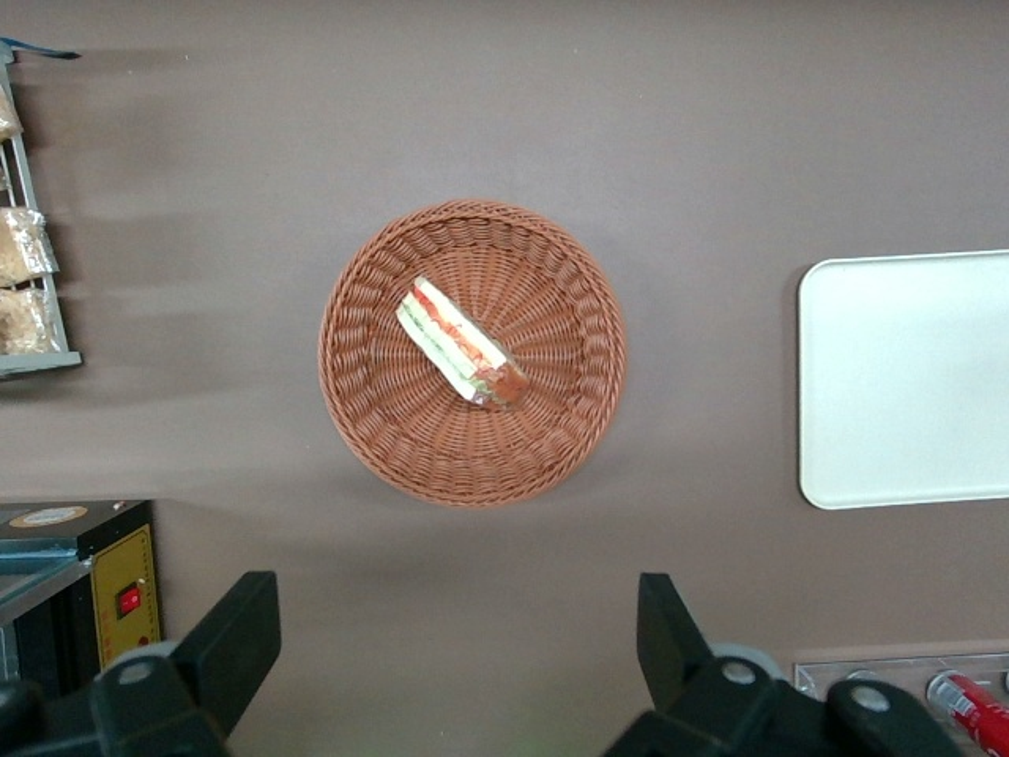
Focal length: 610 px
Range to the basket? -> 62 centimeters
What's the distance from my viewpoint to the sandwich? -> 54 centimeters
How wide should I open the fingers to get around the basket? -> 29 centimeters
